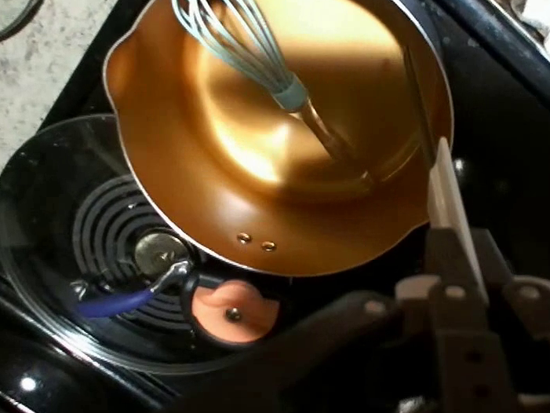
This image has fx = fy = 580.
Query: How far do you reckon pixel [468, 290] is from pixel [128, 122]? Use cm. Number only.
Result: 33.1
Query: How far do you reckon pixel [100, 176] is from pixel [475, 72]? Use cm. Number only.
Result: 36.4
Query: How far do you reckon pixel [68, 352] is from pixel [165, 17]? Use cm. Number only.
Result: 43.9
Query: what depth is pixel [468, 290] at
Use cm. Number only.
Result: 12.5
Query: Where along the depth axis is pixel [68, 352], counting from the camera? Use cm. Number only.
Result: 68.6
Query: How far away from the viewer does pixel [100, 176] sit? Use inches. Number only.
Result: 23.0
